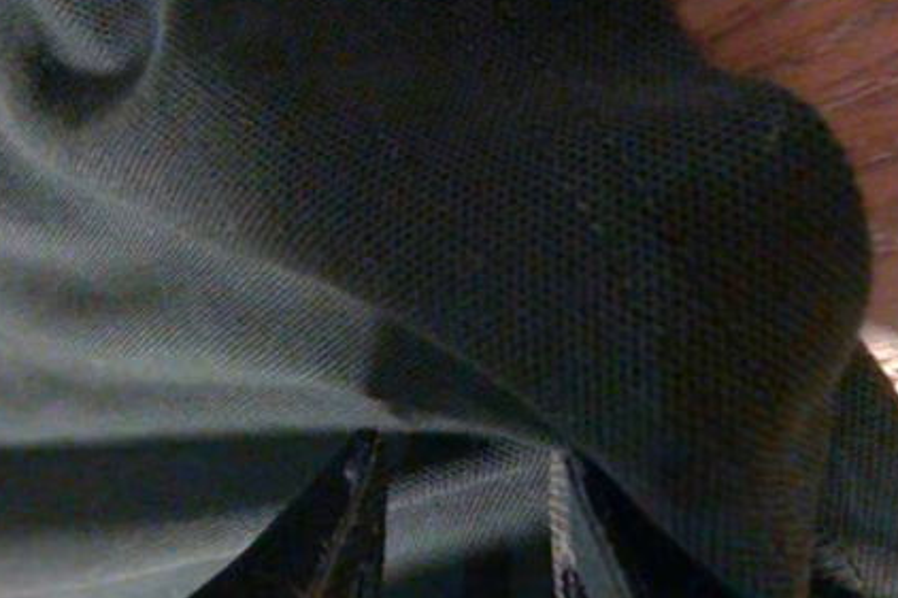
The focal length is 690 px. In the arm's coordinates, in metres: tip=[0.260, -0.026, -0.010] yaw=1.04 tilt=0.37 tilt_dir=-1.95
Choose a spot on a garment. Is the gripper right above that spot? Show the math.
Garment: at (296, 169)
Spot straight below the gripper: (478, 475)
Gap right in the image ≈ -0.019 m
Gap up in the image ≈ 0.046 m
Image right, in the arm's axes = (cos(yaw), sin(yaw)) = (cos(1.04), sin(1.04)) = (0.506, 0.862)
Image up, in the arm's axes = (-sin(yaw), cos(yaw)) = (-0.862, 0.506)
Move = gap right × image right + gap up × image up = -0.019 × (0.506, 0.862) + 0.046 × (-0.862, 0.506) = (-0.049, 0.007) m
New position = tip + move = (0.260, -0.026) + (-0.049, 0.007) = (0.211, -0.019) m
Distance to move = √((-0.049)² + 0.007²) = 0.049 m
Lined up (within 0.02 m)? 0.049 ≥ 0.02, so no
